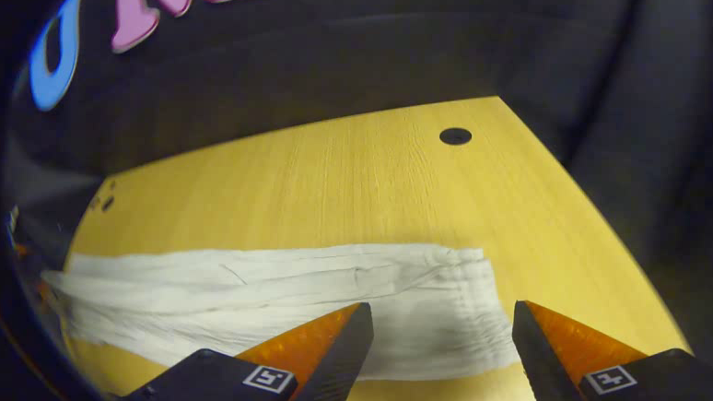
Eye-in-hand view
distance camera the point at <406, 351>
23.2 centimeters
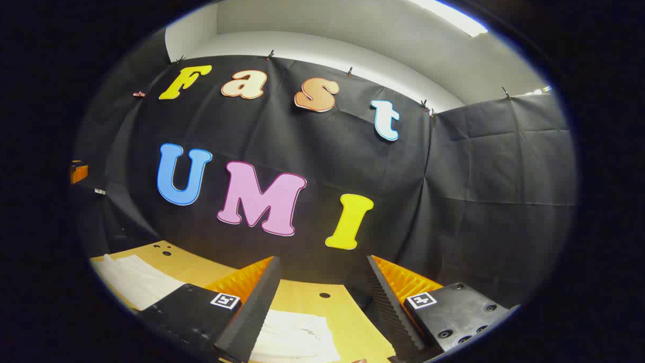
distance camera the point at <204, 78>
59.7 centimeters
